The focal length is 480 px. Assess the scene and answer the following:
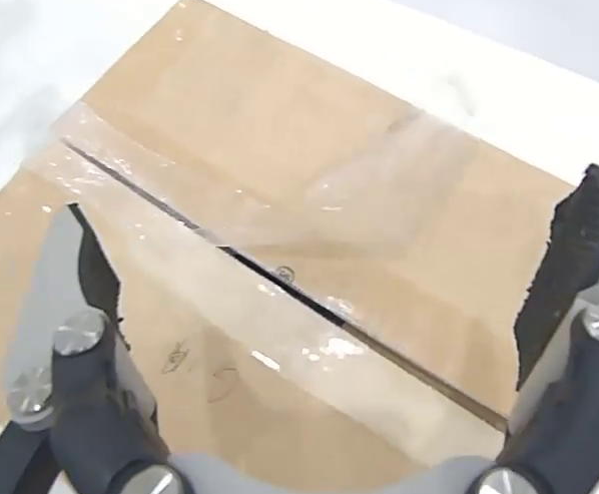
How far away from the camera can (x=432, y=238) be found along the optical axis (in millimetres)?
232

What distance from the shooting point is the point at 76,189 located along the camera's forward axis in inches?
9.90

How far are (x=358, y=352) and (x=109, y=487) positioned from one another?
6.28 inches

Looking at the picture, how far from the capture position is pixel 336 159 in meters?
0.248

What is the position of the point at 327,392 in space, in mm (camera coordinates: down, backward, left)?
(62, -216, -11)

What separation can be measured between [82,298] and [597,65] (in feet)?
4.655

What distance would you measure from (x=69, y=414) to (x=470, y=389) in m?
0.173

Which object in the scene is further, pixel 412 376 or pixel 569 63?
pixel 569 63

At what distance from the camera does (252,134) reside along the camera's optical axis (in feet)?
0.841

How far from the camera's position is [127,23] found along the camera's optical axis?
49.2 centimetres

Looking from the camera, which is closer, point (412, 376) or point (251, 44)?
point (412, 376)

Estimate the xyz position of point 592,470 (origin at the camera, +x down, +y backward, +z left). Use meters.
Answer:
(0.031, -0.065, -0.040)

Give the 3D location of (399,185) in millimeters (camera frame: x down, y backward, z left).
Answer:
(-32, -241, -49)

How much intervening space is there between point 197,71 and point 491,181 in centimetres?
17.7

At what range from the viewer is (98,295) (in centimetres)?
10.7

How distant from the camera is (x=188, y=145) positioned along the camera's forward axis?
25.7 cm

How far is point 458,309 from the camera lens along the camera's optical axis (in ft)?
0.720

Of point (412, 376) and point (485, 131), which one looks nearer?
point (412, 376)

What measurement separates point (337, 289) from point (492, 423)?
3.49 inches

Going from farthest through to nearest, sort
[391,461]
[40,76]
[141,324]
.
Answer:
1. [40,76]
2. [141,324]
3. [391,461]

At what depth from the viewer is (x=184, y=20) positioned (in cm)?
28.4

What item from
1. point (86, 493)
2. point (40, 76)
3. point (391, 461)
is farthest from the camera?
point (40, 76)

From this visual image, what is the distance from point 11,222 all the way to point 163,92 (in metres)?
0.101
